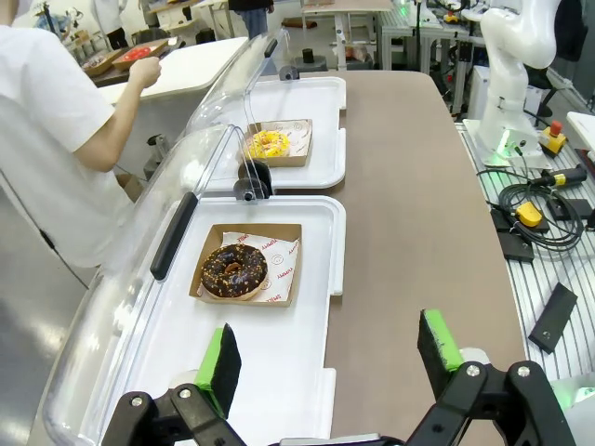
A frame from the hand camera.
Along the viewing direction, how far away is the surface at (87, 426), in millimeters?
206 millimeters
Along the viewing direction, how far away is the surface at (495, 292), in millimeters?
412 millimeters
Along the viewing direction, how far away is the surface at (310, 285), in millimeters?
454 millimeters
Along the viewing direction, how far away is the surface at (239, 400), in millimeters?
356 millimeters
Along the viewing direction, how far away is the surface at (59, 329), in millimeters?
1419 millimeters
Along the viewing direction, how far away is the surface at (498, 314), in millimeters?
390 millimeters
